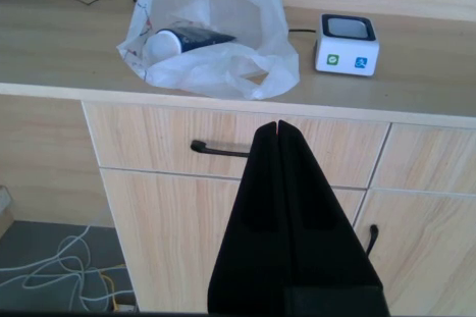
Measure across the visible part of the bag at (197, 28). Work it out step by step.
Physical size: about 24.1 cm
Edge pixels: (129, 28), (287, 28)
Size in pixels = 287 - 129 = 158 px
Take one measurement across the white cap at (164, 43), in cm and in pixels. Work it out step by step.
Physical size: about 5.5 cm
Edge pixels: (143, 52), (177, 39)
Size in pixels = sqrt((177 - 143)^2 + (52 - 39)^2) = 36 px
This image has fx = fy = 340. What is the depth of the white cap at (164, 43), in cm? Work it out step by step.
Distance = focal length * physical size / size in pixels = 340 * 5.5 / 36 = 51.9 cm
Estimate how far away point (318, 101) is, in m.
0.48
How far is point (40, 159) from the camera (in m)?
1.20
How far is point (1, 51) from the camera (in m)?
0.55
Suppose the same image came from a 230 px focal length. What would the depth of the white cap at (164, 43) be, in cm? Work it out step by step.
Distance = focal length * physical size / size in pixels = 230 * 5.5 / 36 = 35.1 cm
